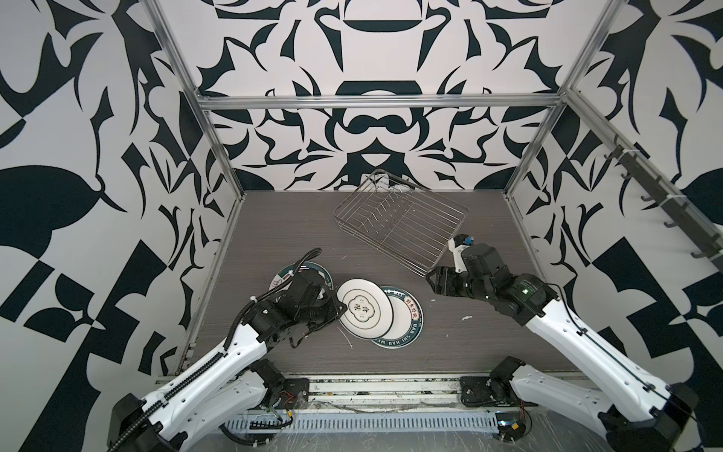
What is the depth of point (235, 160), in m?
1.146
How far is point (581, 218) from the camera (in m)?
0.874
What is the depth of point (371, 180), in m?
1.205
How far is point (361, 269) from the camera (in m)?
0.961
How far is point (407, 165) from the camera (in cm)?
118.2
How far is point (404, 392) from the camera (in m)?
0.767
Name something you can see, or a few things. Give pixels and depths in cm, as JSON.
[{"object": "wire dish rack", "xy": [413, 225], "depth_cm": 109.6}, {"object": "aluminium base rail", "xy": [345, 395], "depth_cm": 76.6}]
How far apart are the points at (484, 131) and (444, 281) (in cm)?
67.2
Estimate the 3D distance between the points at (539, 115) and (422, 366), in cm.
92.3
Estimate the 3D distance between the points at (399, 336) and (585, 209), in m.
0.674
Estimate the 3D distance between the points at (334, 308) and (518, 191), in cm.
98.9
